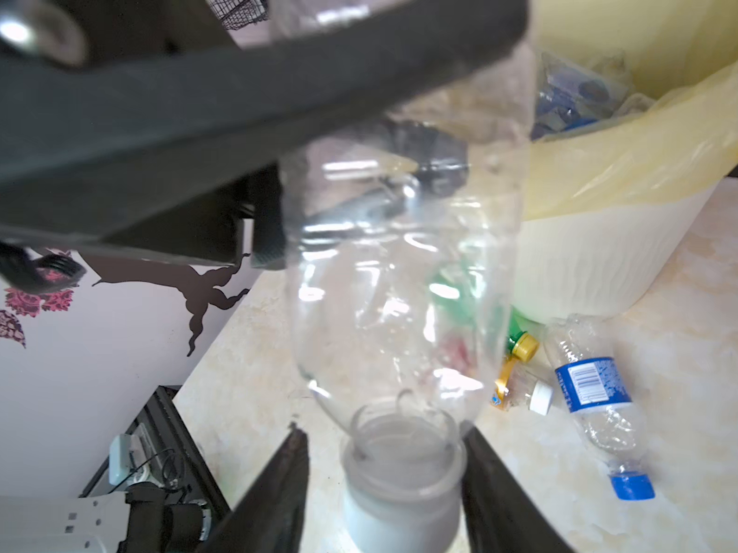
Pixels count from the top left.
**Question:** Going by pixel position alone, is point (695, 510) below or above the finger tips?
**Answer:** below

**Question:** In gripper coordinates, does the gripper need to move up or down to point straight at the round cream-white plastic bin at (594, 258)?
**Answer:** down

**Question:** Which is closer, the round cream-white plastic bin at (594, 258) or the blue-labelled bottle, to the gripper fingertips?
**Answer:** round cream-white plastic bin

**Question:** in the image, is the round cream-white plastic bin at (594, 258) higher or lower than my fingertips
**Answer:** higher

